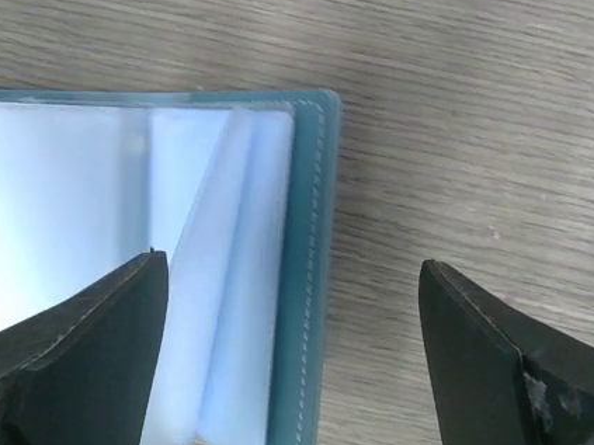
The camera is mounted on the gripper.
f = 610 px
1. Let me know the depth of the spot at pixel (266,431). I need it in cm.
20.6
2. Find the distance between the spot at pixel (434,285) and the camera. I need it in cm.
13.2
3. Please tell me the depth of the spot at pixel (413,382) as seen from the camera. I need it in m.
0.205
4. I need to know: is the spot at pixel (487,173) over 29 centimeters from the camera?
nope
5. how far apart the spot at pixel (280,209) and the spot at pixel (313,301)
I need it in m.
0.032
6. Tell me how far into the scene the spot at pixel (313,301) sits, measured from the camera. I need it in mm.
194
